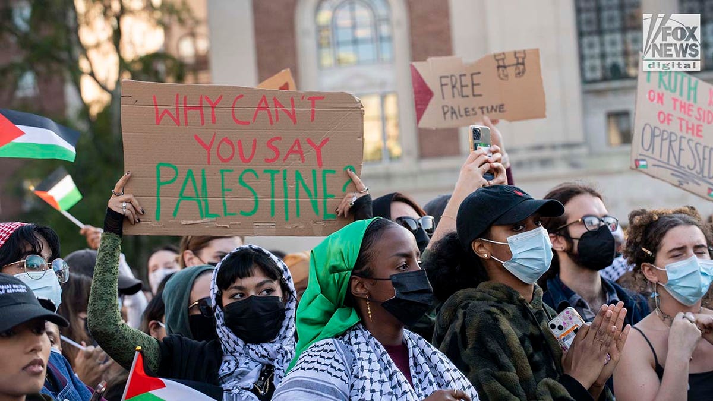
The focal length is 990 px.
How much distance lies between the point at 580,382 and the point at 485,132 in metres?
1.68

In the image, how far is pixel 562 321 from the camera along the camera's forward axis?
4.09 meters

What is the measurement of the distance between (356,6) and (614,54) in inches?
266

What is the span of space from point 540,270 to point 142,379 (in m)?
1.66

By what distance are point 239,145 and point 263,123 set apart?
154mm

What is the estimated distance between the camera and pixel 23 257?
4281 mm

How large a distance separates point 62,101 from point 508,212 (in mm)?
29033

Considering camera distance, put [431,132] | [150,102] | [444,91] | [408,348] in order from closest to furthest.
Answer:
[408,348]
[150,102]
[444,91]
[431,132]

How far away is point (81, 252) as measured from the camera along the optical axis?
20.6ft

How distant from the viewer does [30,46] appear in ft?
81.0

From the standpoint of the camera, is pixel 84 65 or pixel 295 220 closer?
pixel 295 220

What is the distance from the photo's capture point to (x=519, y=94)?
6.36 m

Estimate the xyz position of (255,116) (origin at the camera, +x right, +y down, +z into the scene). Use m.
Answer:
(-0.48, -0.39, 4.66)

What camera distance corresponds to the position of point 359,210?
4484 mm

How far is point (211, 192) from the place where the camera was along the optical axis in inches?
179

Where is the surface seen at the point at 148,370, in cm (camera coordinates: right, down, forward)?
(-87, 72, 417)

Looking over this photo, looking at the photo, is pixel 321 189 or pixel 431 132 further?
pixel 431 132

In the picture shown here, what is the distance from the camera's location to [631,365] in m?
4.57

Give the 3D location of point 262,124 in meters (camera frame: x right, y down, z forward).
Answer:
(-0.44, -0.36, 4.65)

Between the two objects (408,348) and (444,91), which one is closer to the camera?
(408,348)

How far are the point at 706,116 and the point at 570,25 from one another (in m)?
18.2

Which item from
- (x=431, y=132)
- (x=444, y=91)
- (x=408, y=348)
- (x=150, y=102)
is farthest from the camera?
(x=431, y=132)

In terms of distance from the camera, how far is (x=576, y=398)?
152 inches
